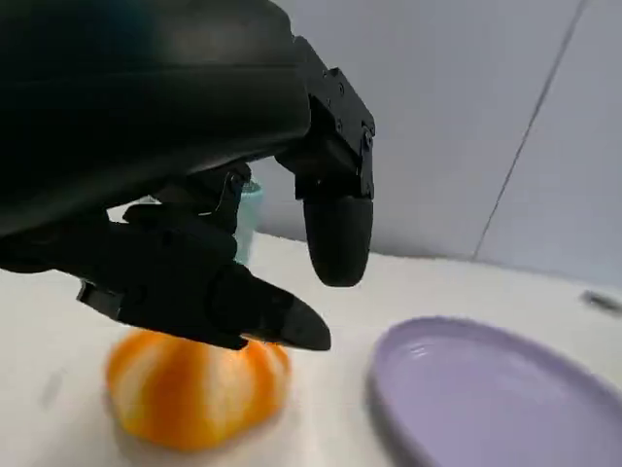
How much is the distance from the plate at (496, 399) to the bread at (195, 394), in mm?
About 226 millimetres.
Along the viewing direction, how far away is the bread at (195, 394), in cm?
About 22.2 centimetres.
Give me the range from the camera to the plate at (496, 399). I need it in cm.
Around 29.6 centimetres.
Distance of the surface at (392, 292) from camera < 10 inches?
nope
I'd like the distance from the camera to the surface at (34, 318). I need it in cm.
26.4 centimetres, roughly.
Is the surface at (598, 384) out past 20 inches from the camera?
nope
